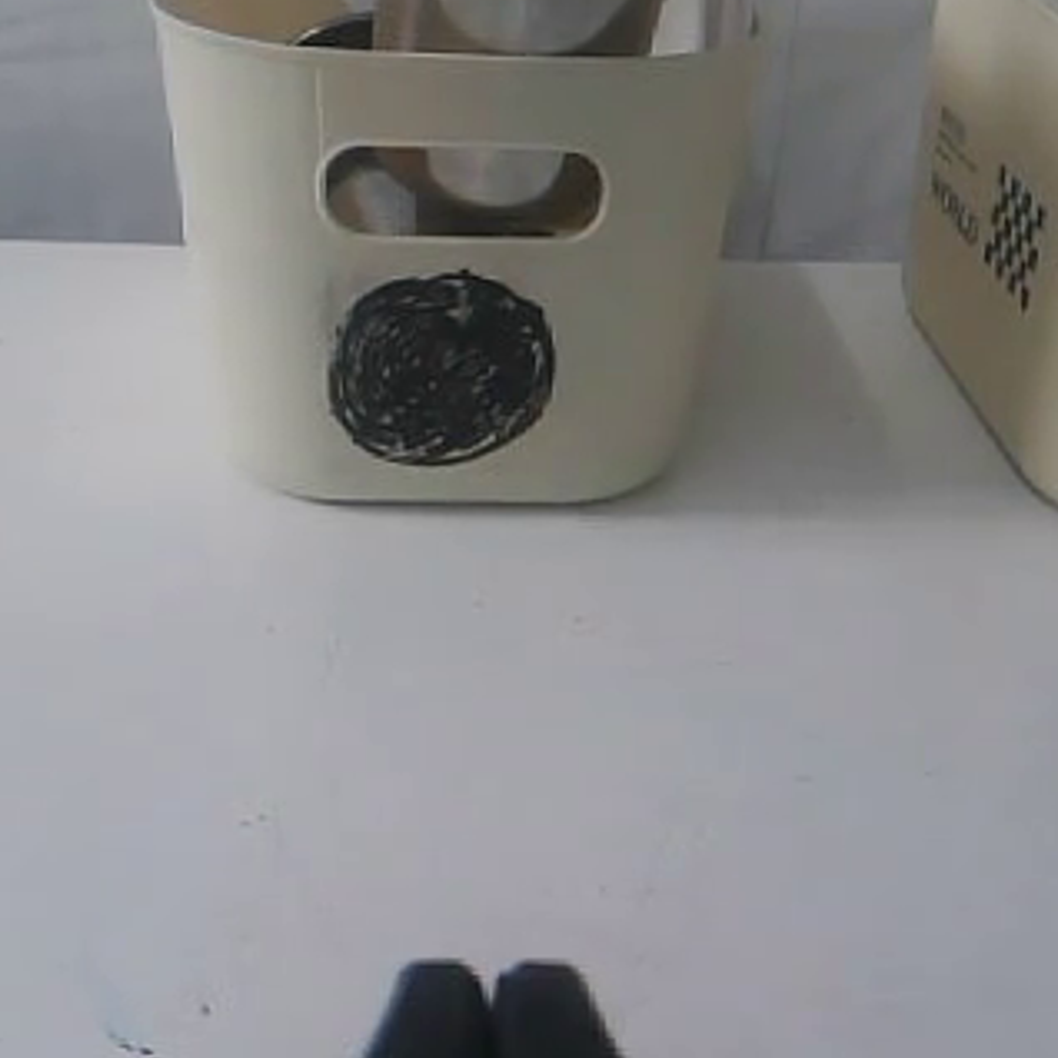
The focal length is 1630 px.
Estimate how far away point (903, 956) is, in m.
0.36
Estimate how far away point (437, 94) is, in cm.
42.7
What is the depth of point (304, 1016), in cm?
33.9
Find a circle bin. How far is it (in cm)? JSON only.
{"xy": [400, 360], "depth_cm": 47.7}
